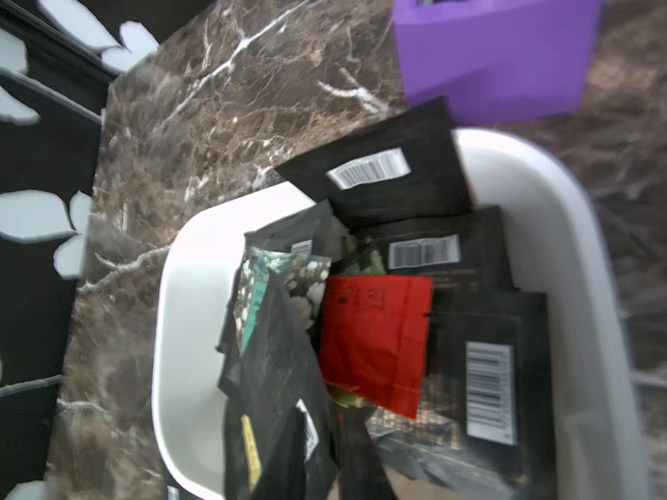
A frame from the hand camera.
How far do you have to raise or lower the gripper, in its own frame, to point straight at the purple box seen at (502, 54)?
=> The gripper should go 10.8 cm up.
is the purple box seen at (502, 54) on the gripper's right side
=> yep
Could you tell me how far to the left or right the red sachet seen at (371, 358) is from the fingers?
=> Close to 2.4 cm right.
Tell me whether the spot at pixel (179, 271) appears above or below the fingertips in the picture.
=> The spot at pixel (179, 271) appears above the fingertips in the picture.
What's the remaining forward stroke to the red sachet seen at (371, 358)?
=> Something like 3.4 cm.
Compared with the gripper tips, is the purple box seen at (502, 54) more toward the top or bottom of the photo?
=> The purple box seen at (502, 54) is nearer the top of the photo than the gripper tips.
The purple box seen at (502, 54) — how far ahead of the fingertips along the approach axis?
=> 9.2 cm or so.
